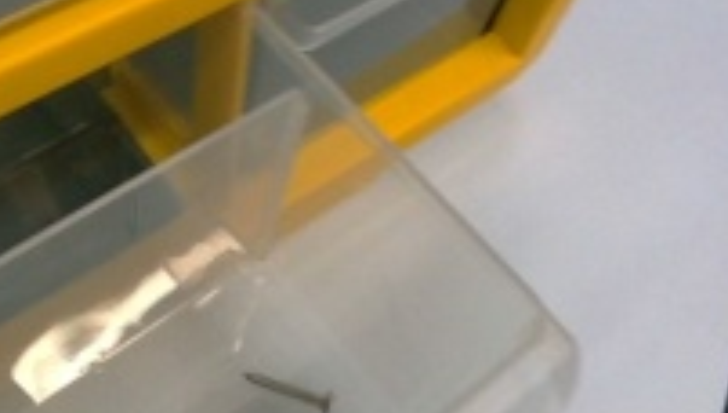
sensor-to-surface at <316, 349> distance (cm): 24.0
sensor-to-surface at <603, 248> distance (cm): 28.6
the surface at <302, 208> z distance from camera (cm): 20.2
the surface at <498, 313> distance from viewpoint (cm): 15.1
the surface at <38, 34> depth from viewpoint (cm): 13.4
depth of the surface at <389, 128> (cm): 26.4
sensor-to-surface at <233, 135> distance (cm): 15.8
real distance the surface at <302, 208> to the surface at <498, 313> (cm): 6.8
